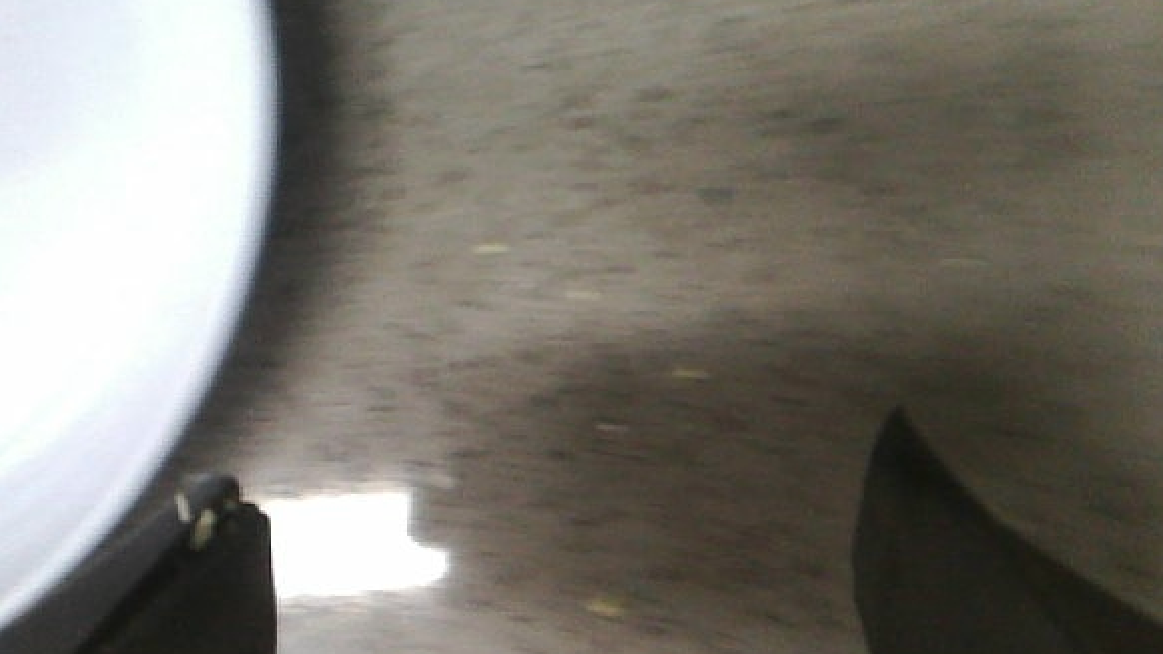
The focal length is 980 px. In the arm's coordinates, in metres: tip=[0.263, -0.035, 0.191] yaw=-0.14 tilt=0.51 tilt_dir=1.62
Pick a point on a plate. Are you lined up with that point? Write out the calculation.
Plate: pixel (87, 25)
Where the gripper would land: (602, 489)
Offset right in the picture ~ -0.108 m
Offset up in the picture ~ 0.100 m
Picture right, in the arm's axes = (cos(yaw), sin(yaw)) = (cos(-0.14), sin(-0.14)) = (0.990, -0.140)
Picture up, in the arm's axes = (-sin(yaw), cos(yaw)) = (0.140, 0.990)
Move = offset right * picture right + offset up * picture up = -0.108 * (0.990, -0.140) + 0.100 * (0.140, 0.990) = (-0.093, 0.114) m
Goal = tip + move = (0.263, -0.035) + (-0.093, 0.114) = (0.170, 0.079) m
Distance to move = sqrt((-0.093)**2 + 0.114**2) = 0.147 m
Lined up (within 0.02 m)? 0.147 >= 0.02, so no
